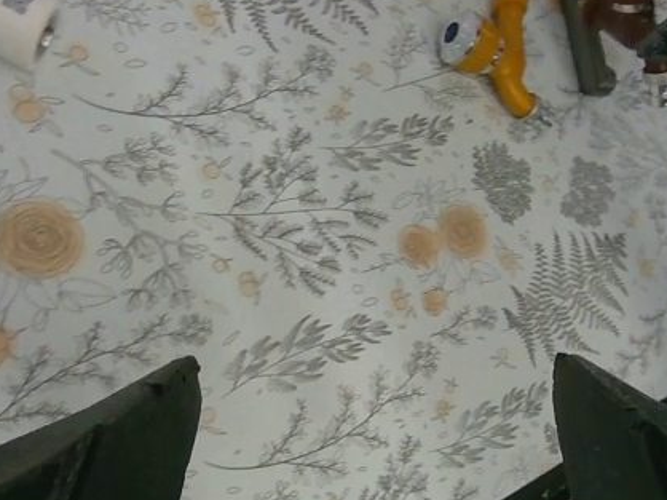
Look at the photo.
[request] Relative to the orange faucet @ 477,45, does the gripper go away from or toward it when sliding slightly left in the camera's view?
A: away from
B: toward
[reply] A: away from
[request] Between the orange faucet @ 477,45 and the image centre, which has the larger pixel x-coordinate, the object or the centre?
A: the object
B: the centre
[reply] A: the object
